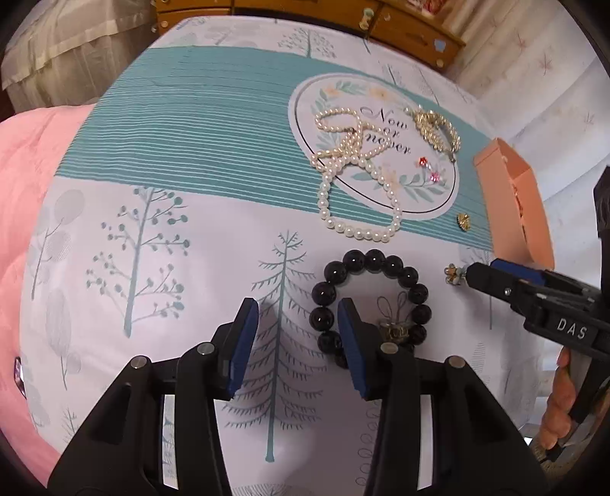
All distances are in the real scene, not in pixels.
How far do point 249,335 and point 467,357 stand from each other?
0.20m

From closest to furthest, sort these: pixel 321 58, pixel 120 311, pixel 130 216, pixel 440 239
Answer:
pixel 120 311 < pixel 130 216 < pixel 440 239 < pixel 321 58

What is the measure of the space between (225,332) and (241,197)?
0.10 meters

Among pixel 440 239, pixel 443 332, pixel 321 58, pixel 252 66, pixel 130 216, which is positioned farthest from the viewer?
pixel 321 58

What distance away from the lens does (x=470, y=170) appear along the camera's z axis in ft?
0.77

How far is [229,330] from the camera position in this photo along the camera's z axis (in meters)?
0.09

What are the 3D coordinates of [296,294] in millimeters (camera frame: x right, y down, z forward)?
(-2, 34, 146)

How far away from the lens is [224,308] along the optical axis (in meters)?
0.13

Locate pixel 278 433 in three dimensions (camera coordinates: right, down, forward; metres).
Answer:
(-0.014, 0.125, 0.114)

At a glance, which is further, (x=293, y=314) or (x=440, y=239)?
(x=440, y=239)

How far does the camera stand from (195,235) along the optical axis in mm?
144

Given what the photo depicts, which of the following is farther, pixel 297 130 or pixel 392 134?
pixel 392 134

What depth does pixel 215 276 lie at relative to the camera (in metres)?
0.14

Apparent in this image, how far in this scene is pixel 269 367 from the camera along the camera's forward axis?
0.420ft

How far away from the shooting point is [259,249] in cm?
15.0

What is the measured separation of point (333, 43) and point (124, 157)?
0.34m

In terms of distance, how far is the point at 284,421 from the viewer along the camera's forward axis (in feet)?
0.39

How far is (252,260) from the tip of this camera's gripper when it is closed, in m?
0.04

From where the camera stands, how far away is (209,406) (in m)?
0.05

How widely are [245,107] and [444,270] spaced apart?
231mm

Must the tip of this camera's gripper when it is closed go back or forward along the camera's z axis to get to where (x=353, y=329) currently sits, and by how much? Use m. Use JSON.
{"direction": "back", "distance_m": 0.040}

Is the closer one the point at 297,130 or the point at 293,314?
the point at 293,314

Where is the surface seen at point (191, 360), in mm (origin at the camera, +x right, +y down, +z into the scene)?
(-38, 42, 68)

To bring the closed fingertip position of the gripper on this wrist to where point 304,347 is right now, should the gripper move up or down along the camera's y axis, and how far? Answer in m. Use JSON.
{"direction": "down", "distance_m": 0.032}

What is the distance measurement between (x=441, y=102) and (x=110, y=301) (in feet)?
1.57

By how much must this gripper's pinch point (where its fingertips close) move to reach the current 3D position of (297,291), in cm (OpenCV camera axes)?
(-0.1, -0.2, 1.6)

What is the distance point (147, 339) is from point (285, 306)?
0.09 metres
